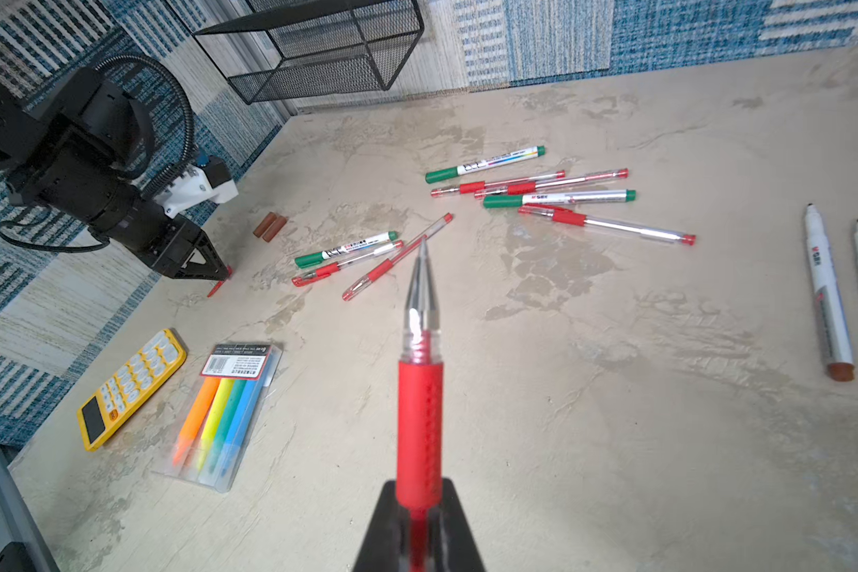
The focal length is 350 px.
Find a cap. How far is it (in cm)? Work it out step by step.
Location: (493, 201)
Edges: (483, 201), (522, 201)
Span in the image = 522 - 483 = 39 px
Actual span ≈ 4.1 cm
Distance = focal length * actual span / span in the image = 350 * 4.1 / 39 = 36.8 cm
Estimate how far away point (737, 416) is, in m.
0.218
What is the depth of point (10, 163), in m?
0.286
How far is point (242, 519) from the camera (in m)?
0.306
